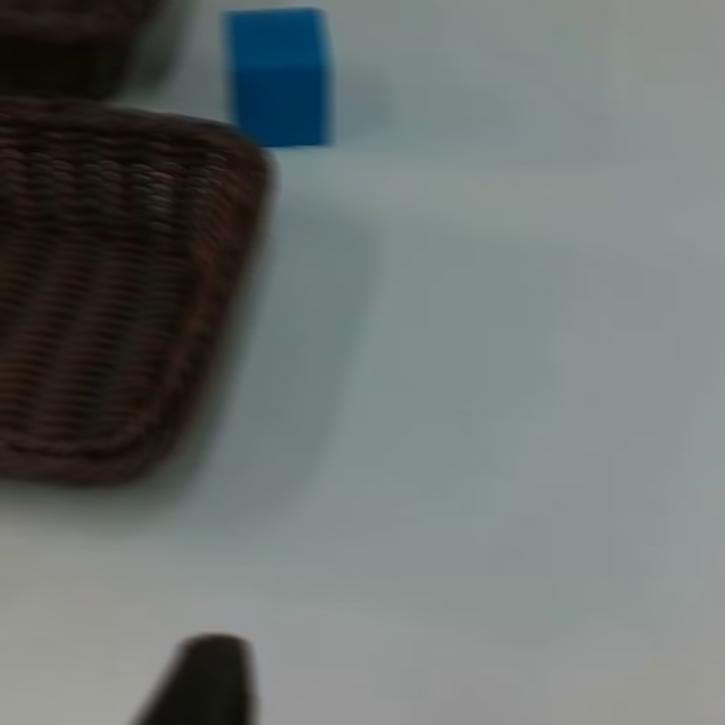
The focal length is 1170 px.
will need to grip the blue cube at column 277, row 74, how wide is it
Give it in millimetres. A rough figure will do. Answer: ~49 mm
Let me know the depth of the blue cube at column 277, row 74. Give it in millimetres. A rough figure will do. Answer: ~571 mm
